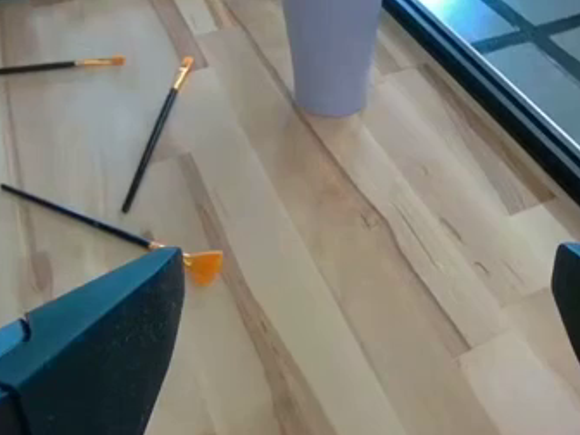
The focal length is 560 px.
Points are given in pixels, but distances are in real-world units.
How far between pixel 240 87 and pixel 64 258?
0.647 ft

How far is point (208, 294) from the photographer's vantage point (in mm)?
348

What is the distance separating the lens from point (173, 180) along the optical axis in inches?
16.08

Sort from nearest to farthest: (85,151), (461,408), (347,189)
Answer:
1. (461,408)
2. (347,189)
3. (85,151)

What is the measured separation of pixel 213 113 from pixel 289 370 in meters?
0.23

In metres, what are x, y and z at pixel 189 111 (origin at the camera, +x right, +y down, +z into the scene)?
(-0.081, -0.086, 0.456)

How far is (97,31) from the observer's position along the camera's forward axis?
21.03 inches

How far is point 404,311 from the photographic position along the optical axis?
33.3 cm

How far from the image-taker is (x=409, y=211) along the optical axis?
0.38m

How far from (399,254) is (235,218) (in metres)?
0.11

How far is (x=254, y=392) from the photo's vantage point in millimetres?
309

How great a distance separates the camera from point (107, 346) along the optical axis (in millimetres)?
80

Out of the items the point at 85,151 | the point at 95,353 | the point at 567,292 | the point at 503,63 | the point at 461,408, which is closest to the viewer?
the point at 95,353

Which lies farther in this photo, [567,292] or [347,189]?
[347,189]

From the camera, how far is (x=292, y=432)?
0.968 feet

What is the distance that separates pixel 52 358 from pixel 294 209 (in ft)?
1.05

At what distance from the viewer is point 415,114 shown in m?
0.44

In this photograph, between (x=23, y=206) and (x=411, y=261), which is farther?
(x=23, y=206)

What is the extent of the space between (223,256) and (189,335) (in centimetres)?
5.6

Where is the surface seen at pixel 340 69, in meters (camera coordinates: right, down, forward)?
(0.038, -0.108, 0.403)

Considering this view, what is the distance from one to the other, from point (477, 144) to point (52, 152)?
1.054 feet

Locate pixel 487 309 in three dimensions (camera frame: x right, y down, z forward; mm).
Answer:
(118, 54, 329)

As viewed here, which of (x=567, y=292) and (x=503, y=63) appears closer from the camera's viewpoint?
(x=567, y=292)
